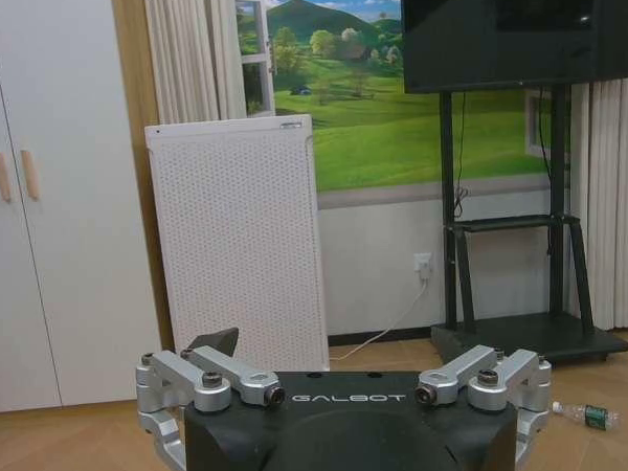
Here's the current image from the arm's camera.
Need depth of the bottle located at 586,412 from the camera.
The bottle located at 586,412 sits about 132.0 centimetres away.
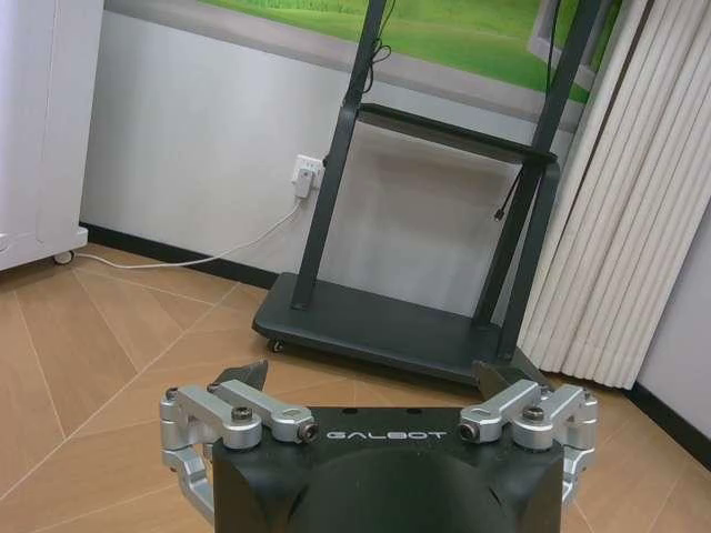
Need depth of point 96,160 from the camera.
Point 96,160 sits about 133.6 centimetres away.
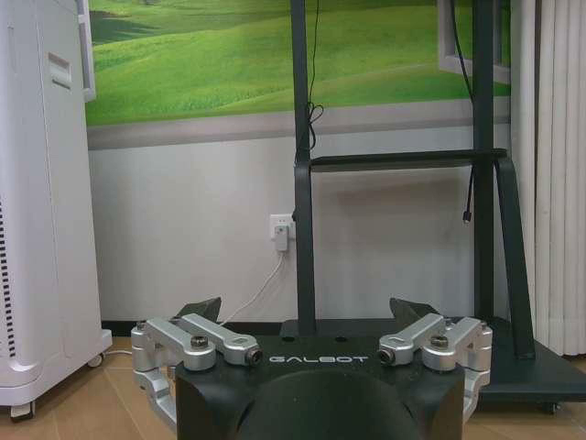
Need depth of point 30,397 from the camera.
Point 30,397 sits about 80.1 centimetres away.
